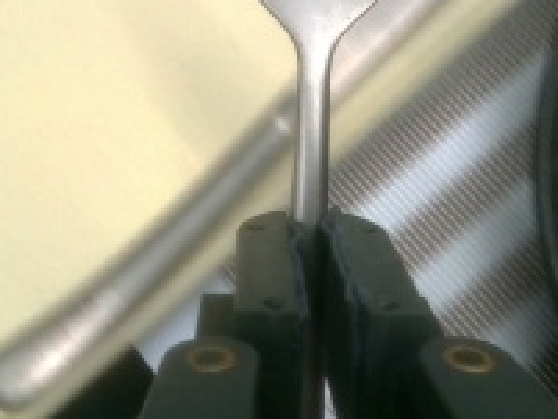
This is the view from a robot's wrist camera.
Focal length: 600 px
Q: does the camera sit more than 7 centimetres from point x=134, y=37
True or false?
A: true
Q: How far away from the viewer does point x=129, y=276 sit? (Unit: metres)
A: 0.151 metres
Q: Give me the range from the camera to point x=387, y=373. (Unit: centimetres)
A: 7.7 centimetres
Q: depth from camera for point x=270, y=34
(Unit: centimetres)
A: 17.0 centimetres
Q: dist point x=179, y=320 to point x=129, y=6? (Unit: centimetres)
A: 9.3 centimetres
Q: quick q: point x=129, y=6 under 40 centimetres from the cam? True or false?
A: true
